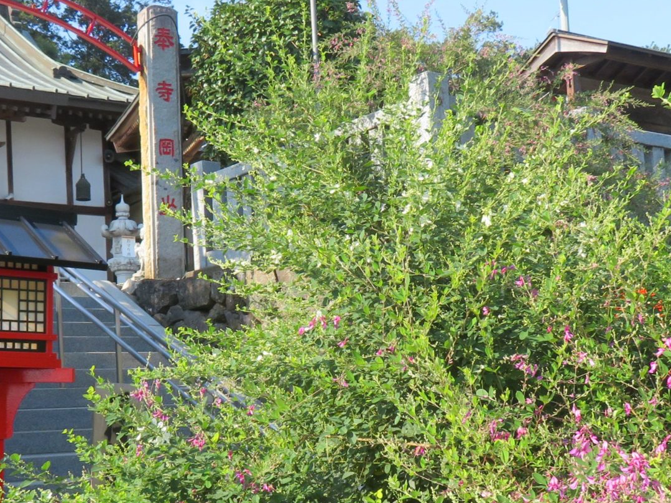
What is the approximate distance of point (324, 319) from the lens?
2553 mm

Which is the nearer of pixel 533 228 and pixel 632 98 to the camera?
pixel 533 228

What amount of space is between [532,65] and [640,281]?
8354 millimetres

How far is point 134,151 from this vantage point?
565 inches

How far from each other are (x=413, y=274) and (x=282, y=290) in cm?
46

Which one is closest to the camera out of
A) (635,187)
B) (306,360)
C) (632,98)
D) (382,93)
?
(306,360)

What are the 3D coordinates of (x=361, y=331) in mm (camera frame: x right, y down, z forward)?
(68, 212, 2503)

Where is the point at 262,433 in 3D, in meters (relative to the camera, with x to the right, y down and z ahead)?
(-0.19, 0.48, 2.49)

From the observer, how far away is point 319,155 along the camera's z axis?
2939 mm

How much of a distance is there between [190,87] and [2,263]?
33.3 ft

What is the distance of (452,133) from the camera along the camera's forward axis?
281cm

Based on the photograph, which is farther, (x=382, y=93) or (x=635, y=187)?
(x=382, y=93)

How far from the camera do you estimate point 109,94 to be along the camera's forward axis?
14.9 meters

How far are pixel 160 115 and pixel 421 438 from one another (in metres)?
7.27

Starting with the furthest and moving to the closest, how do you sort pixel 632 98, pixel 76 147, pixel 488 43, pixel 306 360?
pixel 76 147, pixel 632 98, pixel 488 43, pixel 306 360

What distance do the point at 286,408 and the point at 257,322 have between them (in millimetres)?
762

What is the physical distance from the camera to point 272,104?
3696 mm

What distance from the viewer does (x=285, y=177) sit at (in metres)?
2.94

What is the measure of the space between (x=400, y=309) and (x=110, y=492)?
90 centimetres

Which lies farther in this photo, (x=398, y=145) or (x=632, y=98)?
(x=632, y=98)

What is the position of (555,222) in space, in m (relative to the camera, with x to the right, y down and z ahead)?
(0.61, -0.07, 2.68)

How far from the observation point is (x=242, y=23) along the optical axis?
41.0 ft

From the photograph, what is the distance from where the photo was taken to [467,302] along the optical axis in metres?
2.49
